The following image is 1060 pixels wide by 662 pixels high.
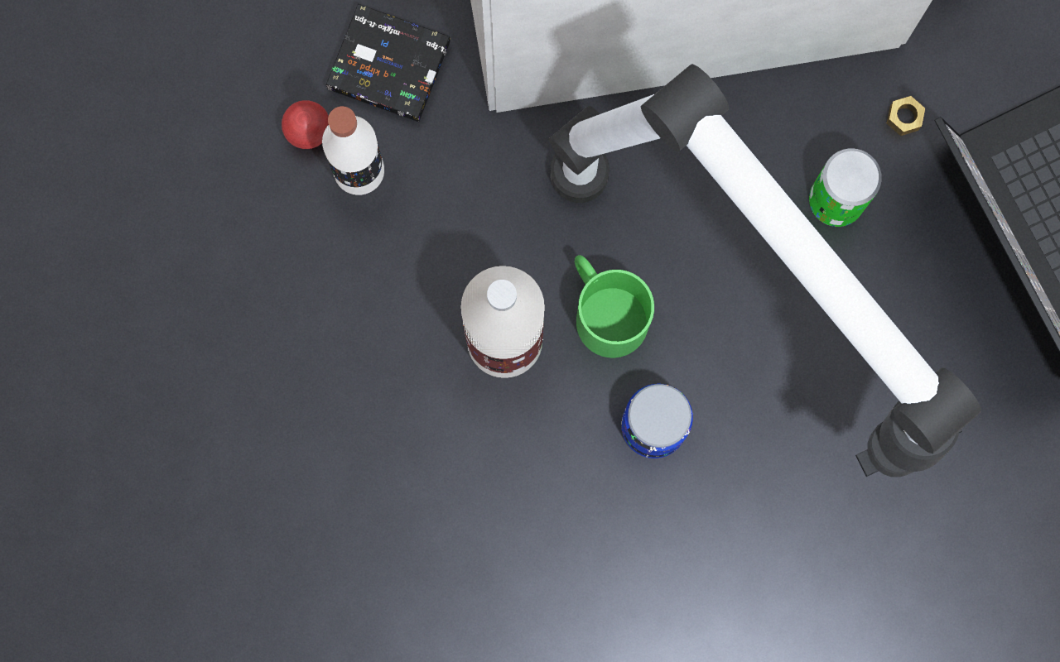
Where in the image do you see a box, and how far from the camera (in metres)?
(387, 63), 2.454 metres

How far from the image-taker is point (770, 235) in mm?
1817

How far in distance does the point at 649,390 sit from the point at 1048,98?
23.91 inches

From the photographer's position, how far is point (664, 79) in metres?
2.444

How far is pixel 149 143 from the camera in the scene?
246.1 centimetres

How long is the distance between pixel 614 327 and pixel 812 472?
0.932ft

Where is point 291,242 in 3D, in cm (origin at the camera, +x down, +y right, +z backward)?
(-10.3, -27.9, -244.2)

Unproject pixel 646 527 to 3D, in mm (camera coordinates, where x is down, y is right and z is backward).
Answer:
(226, 133, -2392)

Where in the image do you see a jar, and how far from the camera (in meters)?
(657, 420), 2.300 meters

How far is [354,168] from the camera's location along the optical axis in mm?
2321

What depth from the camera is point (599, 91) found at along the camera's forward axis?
8.040 feet

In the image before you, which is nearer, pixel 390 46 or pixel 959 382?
pixel 959 382

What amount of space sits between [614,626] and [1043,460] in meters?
0.532

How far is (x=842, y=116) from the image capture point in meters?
2.468

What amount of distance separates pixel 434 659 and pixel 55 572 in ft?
1.457

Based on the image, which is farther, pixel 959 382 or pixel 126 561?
pixel 126 561

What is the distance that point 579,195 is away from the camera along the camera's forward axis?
7.934 feet

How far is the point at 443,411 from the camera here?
2412mm

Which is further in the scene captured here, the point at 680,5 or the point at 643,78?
the point at 643,78
